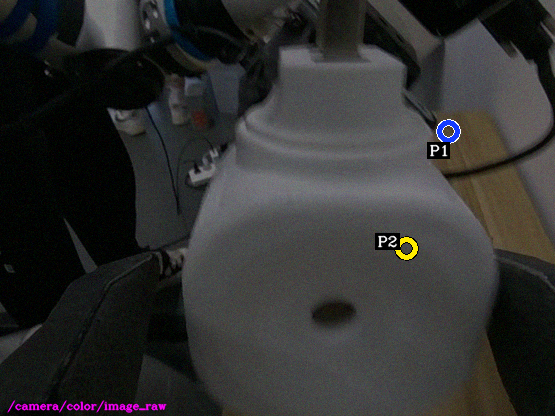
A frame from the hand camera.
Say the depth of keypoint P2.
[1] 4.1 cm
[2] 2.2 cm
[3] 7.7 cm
[3] 7.7 cm
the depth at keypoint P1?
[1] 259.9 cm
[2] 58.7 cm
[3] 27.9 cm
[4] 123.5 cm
[2] 58.7 cm
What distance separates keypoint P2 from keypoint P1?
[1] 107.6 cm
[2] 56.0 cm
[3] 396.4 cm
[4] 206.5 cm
[2] 56.0 cm
